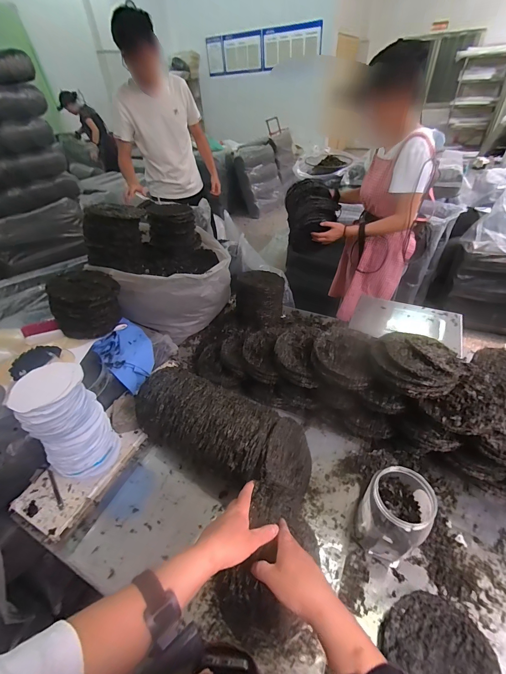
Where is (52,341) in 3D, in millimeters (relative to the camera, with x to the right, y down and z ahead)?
(-694, 15, 1023)

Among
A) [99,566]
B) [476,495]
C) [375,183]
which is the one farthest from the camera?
[375,183]

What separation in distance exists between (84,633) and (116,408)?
0.693 metres

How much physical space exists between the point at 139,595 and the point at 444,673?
22.69 inches

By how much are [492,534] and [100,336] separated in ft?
4.028

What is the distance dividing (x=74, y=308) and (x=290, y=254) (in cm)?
152.0

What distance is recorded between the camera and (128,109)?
1543 mm

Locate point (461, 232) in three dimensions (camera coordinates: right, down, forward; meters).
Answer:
(1.367, -0.686, 1.937)

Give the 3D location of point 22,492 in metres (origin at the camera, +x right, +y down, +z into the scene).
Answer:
(-0.616, 0.416, 0.790)

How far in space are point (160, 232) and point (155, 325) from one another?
0.424 metres

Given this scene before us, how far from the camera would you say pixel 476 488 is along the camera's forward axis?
75.5 cm

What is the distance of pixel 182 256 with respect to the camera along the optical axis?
4.319ft

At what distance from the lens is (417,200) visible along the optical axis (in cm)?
108.8

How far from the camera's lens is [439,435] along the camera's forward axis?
71.9cm

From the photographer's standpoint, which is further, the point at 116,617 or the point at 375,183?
the point at 375,183

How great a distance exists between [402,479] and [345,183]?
2115mm

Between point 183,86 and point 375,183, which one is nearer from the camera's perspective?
point 375,183

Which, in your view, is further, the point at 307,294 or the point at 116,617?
the point at 307,294

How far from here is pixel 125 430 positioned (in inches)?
35.73

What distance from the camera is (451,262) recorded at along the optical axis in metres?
2.041

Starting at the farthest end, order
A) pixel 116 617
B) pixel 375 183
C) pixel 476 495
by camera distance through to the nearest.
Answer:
pixel 375 183 > pixel 476 495 > pixel 116 617

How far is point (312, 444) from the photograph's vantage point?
33.77 inches

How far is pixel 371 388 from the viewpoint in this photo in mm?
759
